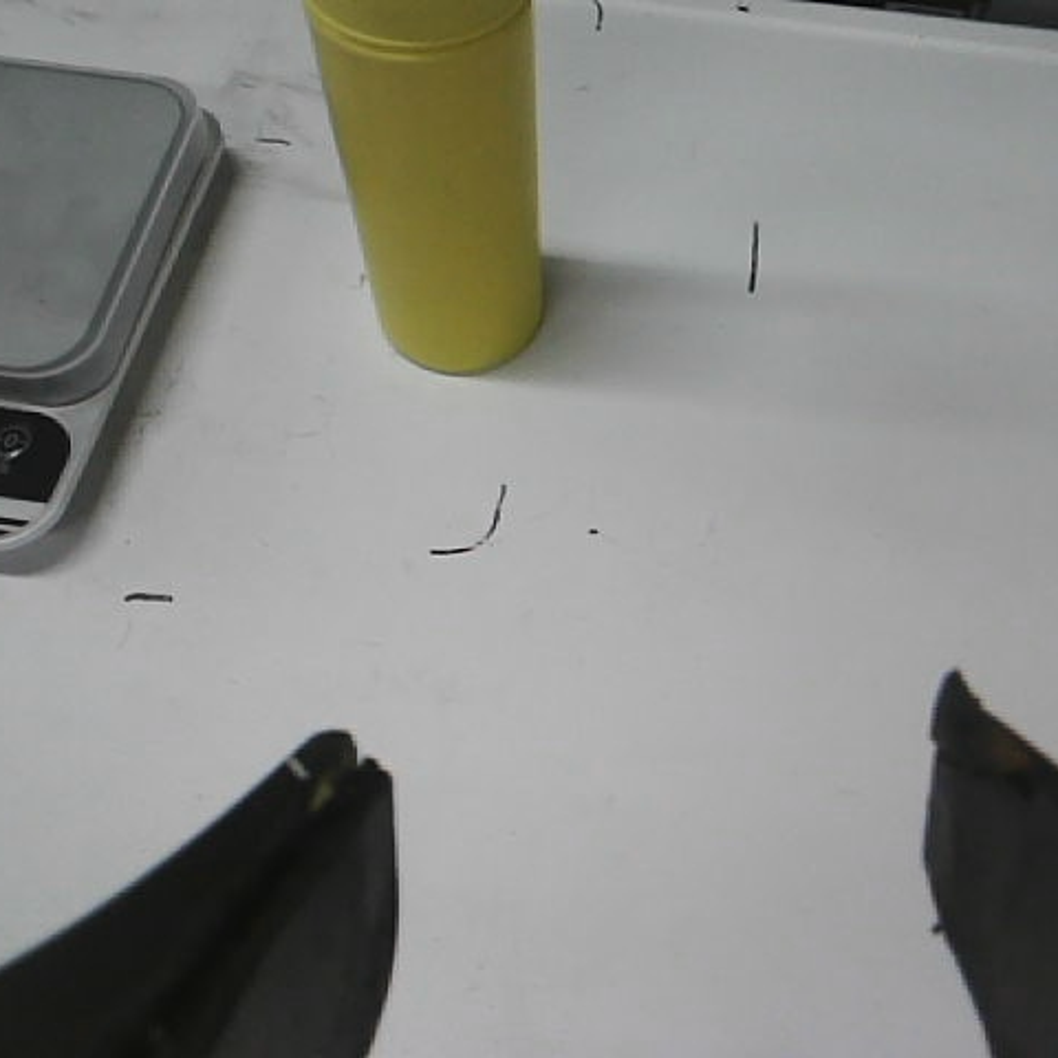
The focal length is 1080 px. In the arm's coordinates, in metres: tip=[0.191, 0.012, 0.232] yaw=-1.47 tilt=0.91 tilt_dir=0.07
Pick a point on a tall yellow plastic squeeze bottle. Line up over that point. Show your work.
Tall yellow plastic squeeze bottle: at (430, 78)
Where the gripper would land: (632, 1037)
Offset right in the image ≈ -0.054 m
Offset up in the image ≈ 0.223 m
Image right, in the arm's axes = (cos(yaw), sin(yaw)) = (cos(-1.47), sin(-1.47)) = (0.101, -0.995)
Image up, in the arm's axes = (-sin(yaw), cos(yaw)) = (0.995, 0.101)
Move = offset right · image right + offset up · image up = -0.054 · (0.101, -0.995) + 0.223 · (0.995, 0.101) = (0.216, 0.076) m
Goal = tip + move = (0.191, 0.012) + (0.216, 0.076) = (0.407, 0.088) m
Distance to move = √(0.216² + 0.076²) = 0.229 m
Lined up already (within 0.02 m)? 0.229 ≥ 0.02, so no
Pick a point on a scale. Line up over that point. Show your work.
Scale: at (73, 175)
Where the gripper would land: (632, 1037)
Offset right in the image ≈ -0.201 m
Offset up in the image ≈ 0.282 m
Image right, in the arm's axes = (cos(yaw), sin(yaw)) = (cos(-1.47), sin(-1.47)) = (0.101, -0.995)
Image up, in the arm's axes = (-sin(yaw), cos(yaw)) = (0.995, 0.101)
Move = offset right · image right + offset up · image up = -0.201 · (0.101, -0.995) + 0.282 · (0.995, 0.101) = (0.260, 0.228) m
Goal = tip + move = (0.191, 0.012) + (0.260, 0.228) = (0.451, 0.240) m
Distance to move = √(0.260² + 0.228²) = 0.346 m
Lined up already (within 0.02 m)? 0.346 ≥ 0.02, so no
